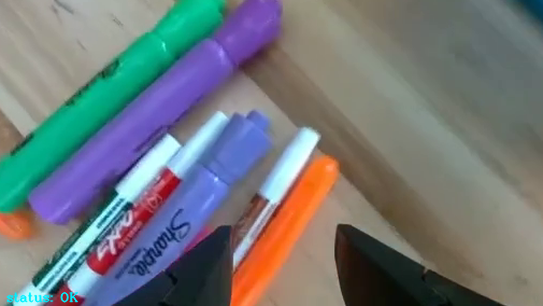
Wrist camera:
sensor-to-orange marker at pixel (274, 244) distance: 0.134 m.
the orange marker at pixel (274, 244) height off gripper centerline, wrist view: Down: 0.015 m.
